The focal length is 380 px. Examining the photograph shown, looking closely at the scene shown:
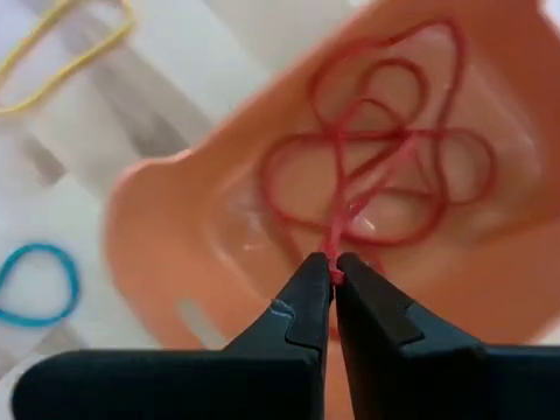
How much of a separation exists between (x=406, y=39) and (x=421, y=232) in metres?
0.077

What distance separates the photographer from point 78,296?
16.2 centimetres

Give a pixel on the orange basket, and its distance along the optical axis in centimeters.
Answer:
(163,233), 12.9 centimeters

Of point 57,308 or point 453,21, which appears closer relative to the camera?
point 453,21

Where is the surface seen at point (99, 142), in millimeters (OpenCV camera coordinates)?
(-74, -28, 160)

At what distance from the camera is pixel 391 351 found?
6.0 cm

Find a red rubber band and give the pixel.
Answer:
[379, 175]

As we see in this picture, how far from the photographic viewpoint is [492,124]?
0.146m

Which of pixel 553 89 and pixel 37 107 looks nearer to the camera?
pixel 553 89

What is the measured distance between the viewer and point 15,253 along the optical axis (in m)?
0.163

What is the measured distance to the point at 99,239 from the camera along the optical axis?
0.528 feet

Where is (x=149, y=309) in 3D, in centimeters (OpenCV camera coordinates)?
(-3.7, 2.9, 11.2)

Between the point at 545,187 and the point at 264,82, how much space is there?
4.62 inches

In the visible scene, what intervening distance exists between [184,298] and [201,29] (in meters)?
0.107

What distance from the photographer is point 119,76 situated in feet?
0.521

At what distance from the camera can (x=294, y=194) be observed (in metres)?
0.153

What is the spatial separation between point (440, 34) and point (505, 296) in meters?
0.102

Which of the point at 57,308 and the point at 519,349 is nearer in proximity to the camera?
the point at 519,349

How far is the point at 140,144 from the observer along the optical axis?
159mm
